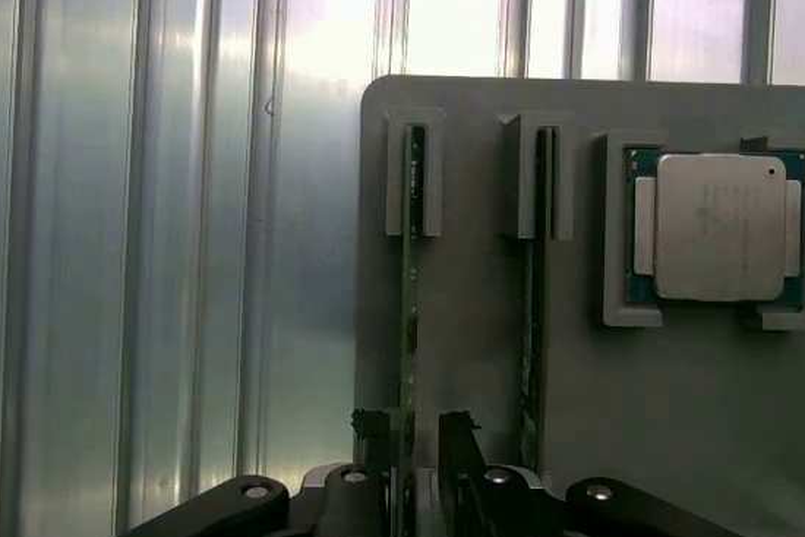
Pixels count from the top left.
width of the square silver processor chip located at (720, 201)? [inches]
1.5 inches.
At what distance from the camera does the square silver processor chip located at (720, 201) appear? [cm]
16.6 centimetres.
